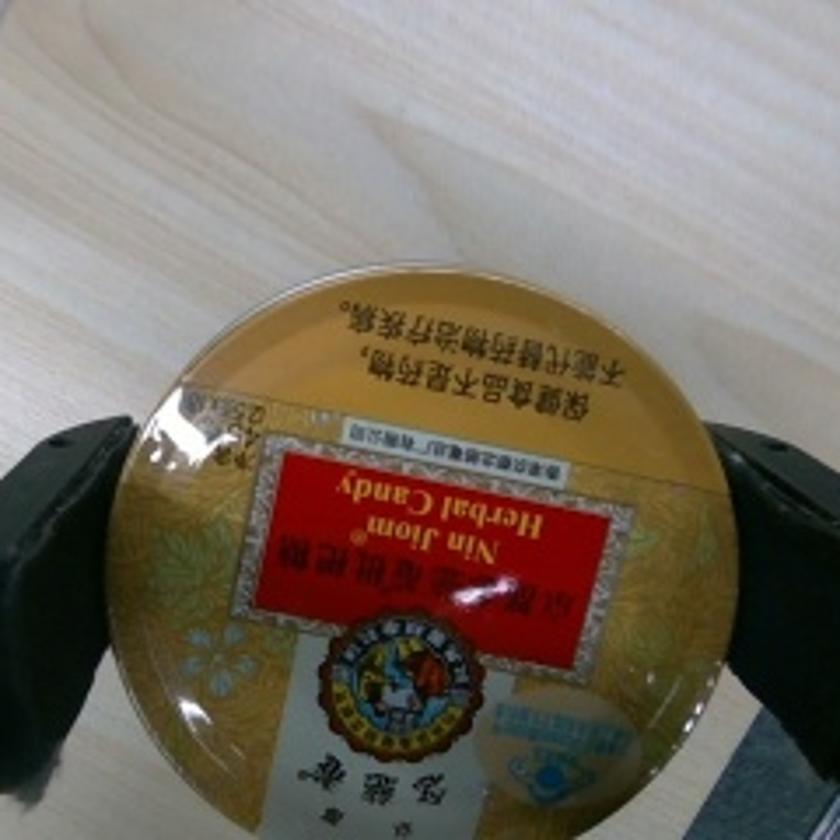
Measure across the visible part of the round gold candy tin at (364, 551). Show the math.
True size: about 6.0 cm
Opposite edges: (110, 547), (733, 557)
Size in pixels = sqrt((733 - 110)^2 + (557 - 547)^2) = 623 px
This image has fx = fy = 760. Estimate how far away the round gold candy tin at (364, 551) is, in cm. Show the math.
Distance from the camera = focal length * true size / size in pixels = 760 * 6.0 / 623 = 7.3 cm
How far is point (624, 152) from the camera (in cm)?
16.7
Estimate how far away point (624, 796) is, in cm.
7.5
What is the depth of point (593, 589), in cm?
7.2
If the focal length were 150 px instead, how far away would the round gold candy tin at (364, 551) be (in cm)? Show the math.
Distance from the camera = focal length * true size / size in pixels = 150 * 6.0 / 623 = 1.4 cm
